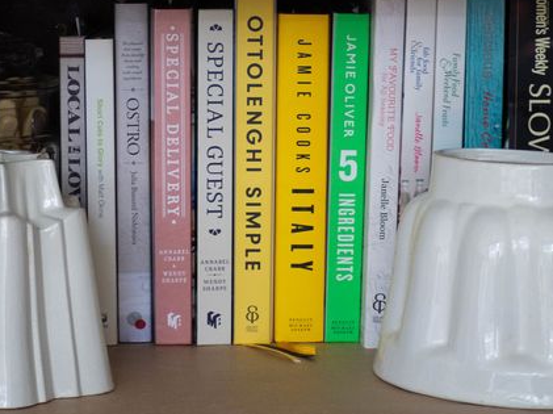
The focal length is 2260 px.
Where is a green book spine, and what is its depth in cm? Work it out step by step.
Position in the image: (346, 174)
Edge pixels: (340, 339), (351, 13)
Size in the image = √((351 − 340)² + (339 − 13)²) = 326 px
Physical size ≈ 25.3 cm
Depth = focal length × physical size / size in the image = 2260 × 25.3 / 326 = 175.4 cm
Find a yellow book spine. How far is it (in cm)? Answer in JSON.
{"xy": [255, 162], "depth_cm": 175.7}
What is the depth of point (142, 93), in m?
1.758
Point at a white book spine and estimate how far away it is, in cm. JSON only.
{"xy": [382, 158], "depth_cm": 175.0}
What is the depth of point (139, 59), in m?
1.758
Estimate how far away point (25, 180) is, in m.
1.651
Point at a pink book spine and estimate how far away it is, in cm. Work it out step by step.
Position in the image: (171, 176)
Edge pixels: (171, 11), (174, 342)
Size in the image = √((174 − 171)² + (342 − 11)²) = 331 px
Physical size ≈ 25.7 cm
Depth = focal length × physical size / size in the image = 2260 × 25.7 / 331 = 175.5 cm
